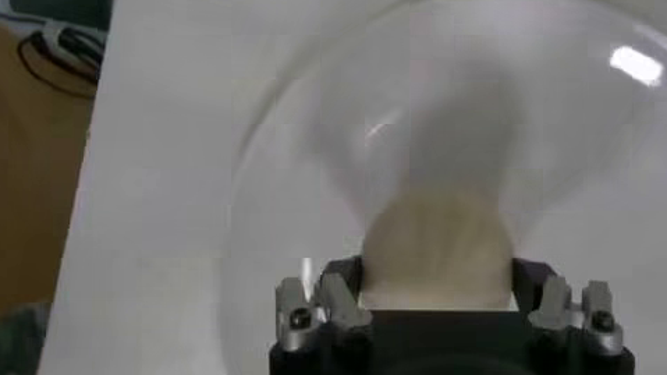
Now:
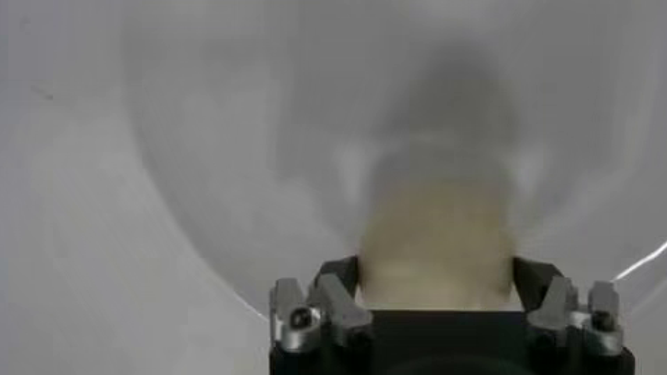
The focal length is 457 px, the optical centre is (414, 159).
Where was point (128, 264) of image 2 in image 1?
out of view
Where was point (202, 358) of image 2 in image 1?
out of view
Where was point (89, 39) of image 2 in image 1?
[189, 222]
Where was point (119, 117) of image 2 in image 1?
[201, 291]
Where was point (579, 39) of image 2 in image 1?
[613, 270]
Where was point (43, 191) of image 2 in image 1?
[125, 347]
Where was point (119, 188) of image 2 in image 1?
[189, 352]
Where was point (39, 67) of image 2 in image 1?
[143, 241]
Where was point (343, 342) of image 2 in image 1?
on the gripper
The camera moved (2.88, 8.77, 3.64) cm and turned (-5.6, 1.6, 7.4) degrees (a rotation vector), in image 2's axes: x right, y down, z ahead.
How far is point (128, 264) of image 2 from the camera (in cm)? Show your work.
Same point in image 1: out of view, so can't triangulate
Estimated depth ≈ 24.0 cm
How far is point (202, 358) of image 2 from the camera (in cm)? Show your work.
Same point in image 1: out of view, so can't triangulate
Estimated depth ≈ 24.8 cm
